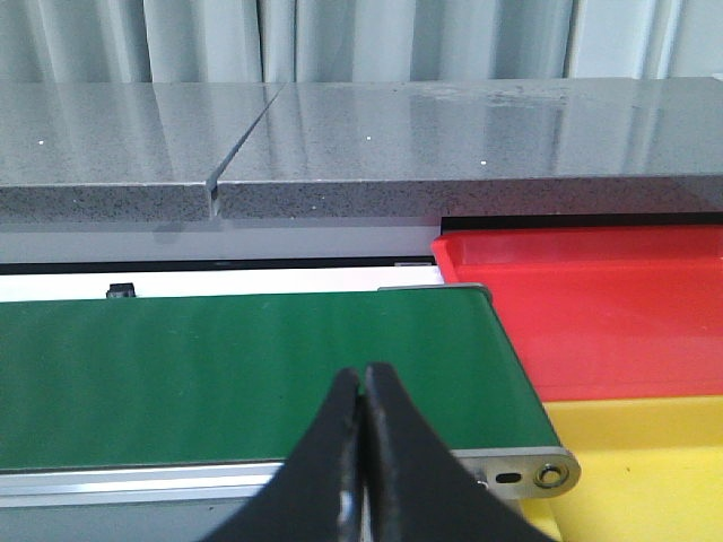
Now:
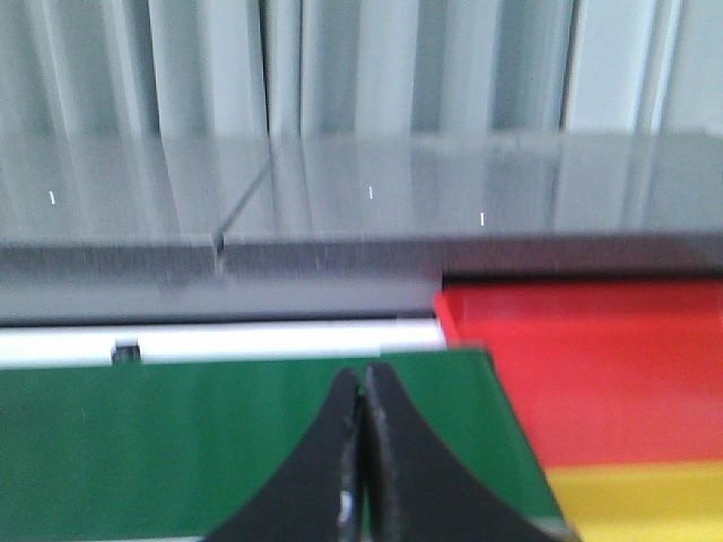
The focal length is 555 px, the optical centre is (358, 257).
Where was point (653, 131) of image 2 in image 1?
[659, 77]
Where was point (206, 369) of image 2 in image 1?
[202, 308]
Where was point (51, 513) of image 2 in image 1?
[47, 443]
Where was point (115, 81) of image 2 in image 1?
[104, 26]
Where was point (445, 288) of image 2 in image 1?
[444, 232]
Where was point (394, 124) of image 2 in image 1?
[393, 71]
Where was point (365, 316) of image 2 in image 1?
[363, 262]
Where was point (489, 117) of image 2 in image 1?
[491, 63]
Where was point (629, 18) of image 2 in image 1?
out of view
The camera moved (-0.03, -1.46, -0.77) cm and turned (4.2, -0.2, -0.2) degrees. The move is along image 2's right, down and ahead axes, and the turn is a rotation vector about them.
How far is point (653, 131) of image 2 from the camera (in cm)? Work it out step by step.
Same point in image 1: (659, 77)
Lens distortion: small
Without the rotation = (659, 77) rotated by (-4.2, 0.2, 0.2) degrees = (656, 122)
Disparity in y = 122 − 131 = -9 px, too small to triangulate
Depth ≈ 107.1 cm
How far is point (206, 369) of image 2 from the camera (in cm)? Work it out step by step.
Same point in image 1: (202, 308)
Lens distortion: small
Without the rotation = (202, 308) rotated by (-4.2, 0.2, 0.2) degrees = (202, 349)
Disparity in y = 349 − 369 = -20 px
Pixels from centre = 349 − 257 = 92 px
Depth = (focal length × move down − pixels from centre × move ahead) ÷ disparity = (555 × (-1.46) − 92 × (-0.77)) ÷ (-20) = (-810.3 − (-70.84)) ÷ (-20) = -739.46 ÷ (-20) = 37.0 cm
